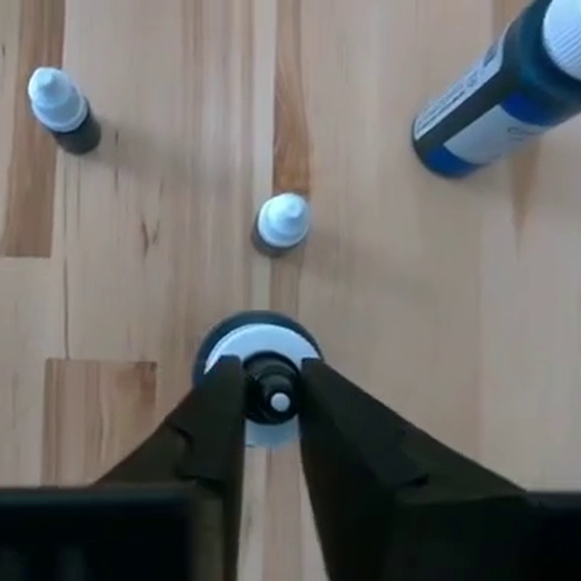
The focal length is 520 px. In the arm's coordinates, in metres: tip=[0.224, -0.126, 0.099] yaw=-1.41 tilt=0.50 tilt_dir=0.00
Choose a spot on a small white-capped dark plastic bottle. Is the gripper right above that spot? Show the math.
Small white-capped dark plastic bottle: at (280, 402)
Spot straight below the gripper: (281, 386)
Offset right in the picture ≈ -0.002 m
Offset up in the picture ≈ -0.003 m
Picture right, in the arm's axes = (cos(yaw), sin(yaw)) = (cos(-1.41), sin(-1.41)) = (0.160, -0.987)
Picture up, in the arm's axes = (-sin(yaw), cos(yaw)) = (0.987, 0.160)
Move = offset right * picture right + offset up * picture up = -0.002 * (0.160, -0.987) + (-0.003) * (0.987, 0.160) = (-0.003, 0.001) m
Goal = tip + move = (0.224, -0.126) + (-0.003, 0.001) = (0.221, -0.125) m
Length of the move = sqrt((-0.003)^2 + 0.001^2) = 0.003 m
Lined up (within 0.02 m)? 0.003 < 0.02, so yes
